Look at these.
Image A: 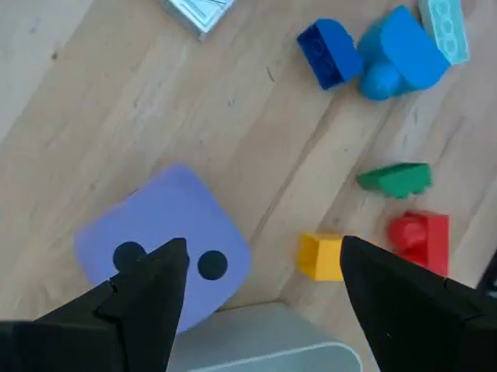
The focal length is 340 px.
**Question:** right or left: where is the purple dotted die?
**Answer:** left

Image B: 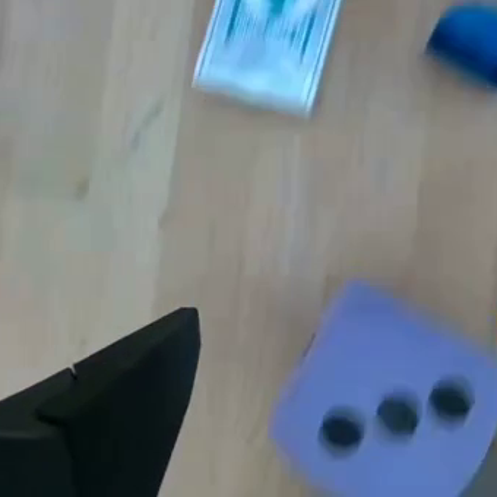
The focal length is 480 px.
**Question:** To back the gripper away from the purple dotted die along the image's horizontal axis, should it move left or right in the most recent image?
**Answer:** left

